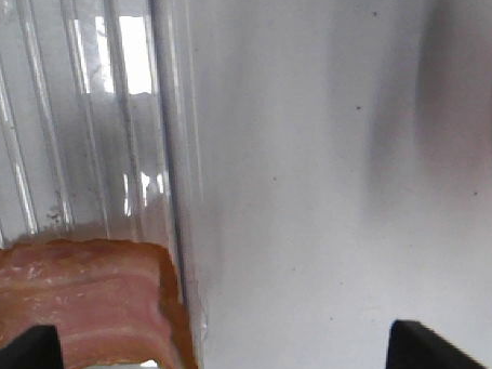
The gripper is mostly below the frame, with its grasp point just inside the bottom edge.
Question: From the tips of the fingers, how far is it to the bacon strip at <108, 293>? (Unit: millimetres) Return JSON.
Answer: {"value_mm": 57}

